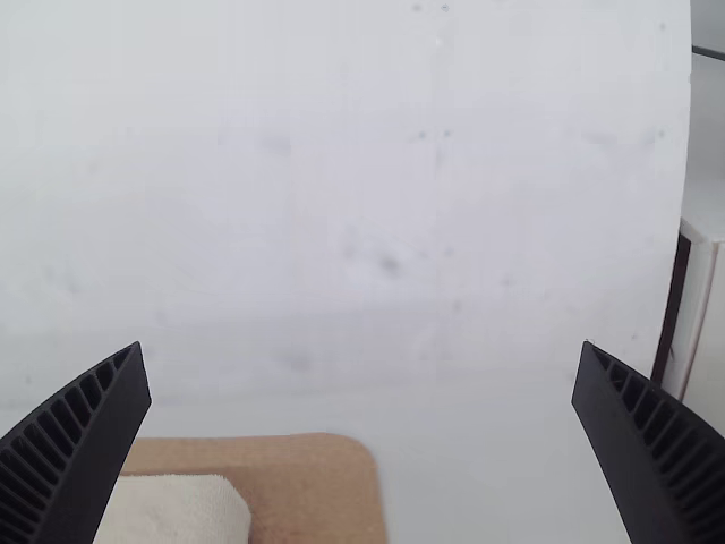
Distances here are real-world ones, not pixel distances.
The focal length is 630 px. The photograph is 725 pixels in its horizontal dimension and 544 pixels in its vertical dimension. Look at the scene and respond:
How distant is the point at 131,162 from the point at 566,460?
570mm

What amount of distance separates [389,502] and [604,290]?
1.749 feet

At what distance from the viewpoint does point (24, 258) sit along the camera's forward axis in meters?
0.719

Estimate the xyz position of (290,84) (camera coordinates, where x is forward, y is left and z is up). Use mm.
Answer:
(661, 89, 225)

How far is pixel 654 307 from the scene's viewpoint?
2.718 ft

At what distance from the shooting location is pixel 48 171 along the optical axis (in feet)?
2.200

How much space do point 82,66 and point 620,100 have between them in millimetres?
660

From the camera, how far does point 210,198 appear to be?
711 mm

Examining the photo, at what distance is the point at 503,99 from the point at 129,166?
17.62 inches

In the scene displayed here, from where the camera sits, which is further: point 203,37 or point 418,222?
point 418,222

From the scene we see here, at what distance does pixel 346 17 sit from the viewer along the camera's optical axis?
63.4 centimetres

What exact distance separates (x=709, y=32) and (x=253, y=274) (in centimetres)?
105.4

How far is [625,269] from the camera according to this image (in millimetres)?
797

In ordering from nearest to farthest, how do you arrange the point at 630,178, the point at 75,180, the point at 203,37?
the point at 203,37
the point at 75,180
the point at 630,178

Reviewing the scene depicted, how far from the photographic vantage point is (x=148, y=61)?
2.074ft

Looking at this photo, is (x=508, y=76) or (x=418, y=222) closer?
(x=508, y=76)

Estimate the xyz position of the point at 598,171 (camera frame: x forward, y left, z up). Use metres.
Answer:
(0.734, -0.289, 0.145)

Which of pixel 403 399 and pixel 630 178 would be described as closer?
pixel 403 399

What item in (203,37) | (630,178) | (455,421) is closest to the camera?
(455,421)

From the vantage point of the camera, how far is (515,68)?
0.671m

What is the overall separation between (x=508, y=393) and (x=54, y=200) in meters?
0.580

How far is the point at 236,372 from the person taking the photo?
82.5 cm

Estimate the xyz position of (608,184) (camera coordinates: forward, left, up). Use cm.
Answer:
(74.2, -30.6, 13.1)
